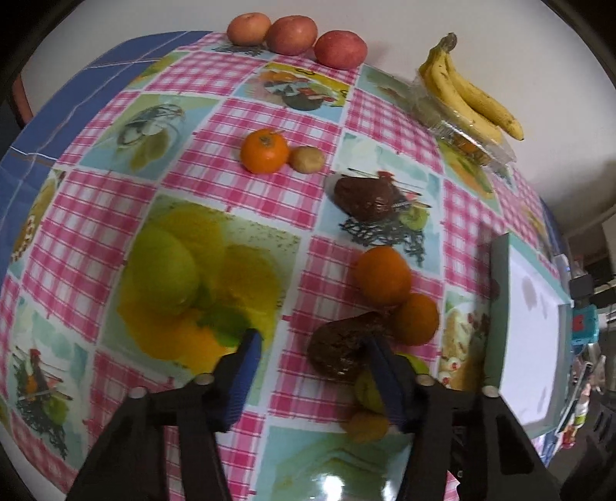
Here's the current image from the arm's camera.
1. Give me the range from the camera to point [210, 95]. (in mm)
181mm.
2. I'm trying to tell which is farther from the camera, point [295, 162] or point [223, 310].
Point [295, 162].
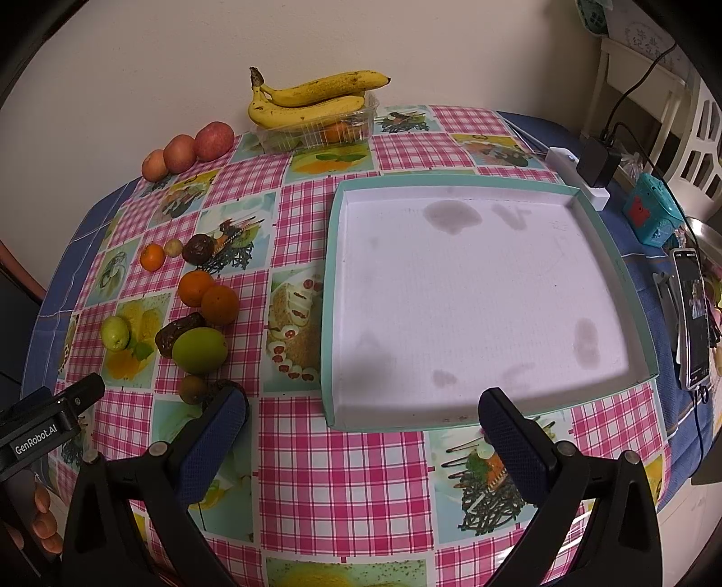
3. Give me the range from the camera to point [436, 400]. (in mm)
187mm.
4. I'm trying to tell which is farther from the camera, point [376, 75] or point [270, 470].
Point [376, 75].
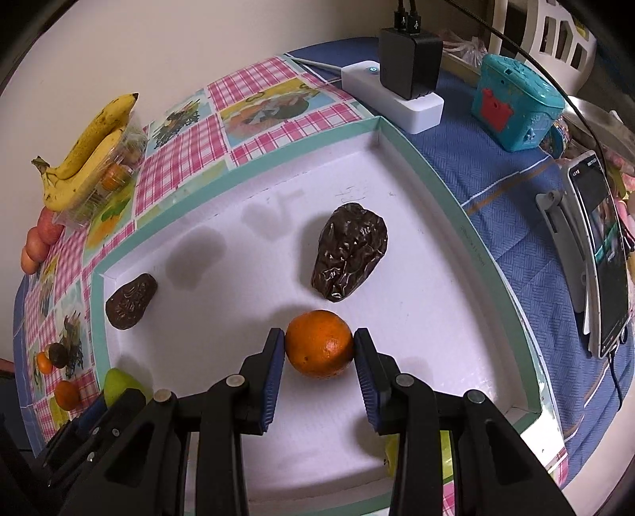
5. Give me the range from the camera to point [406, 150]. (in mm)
146mm.
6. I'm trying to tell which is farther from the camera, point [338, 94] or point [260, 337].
Point [338, 94].
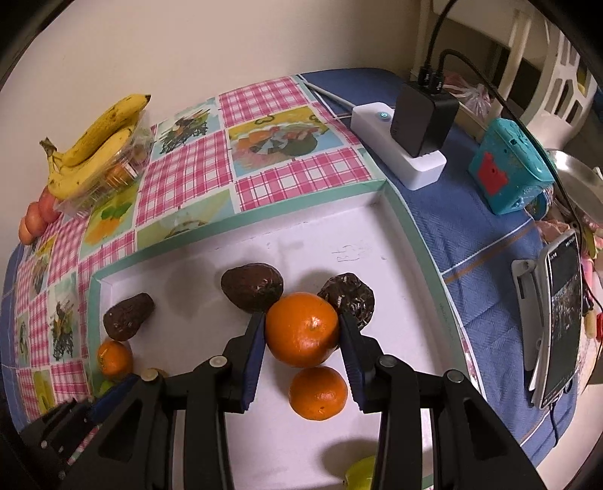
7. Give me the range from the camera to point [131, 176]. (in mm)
239mm.
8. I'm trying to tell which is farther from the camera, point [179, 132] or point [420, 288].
Point [179, 132].
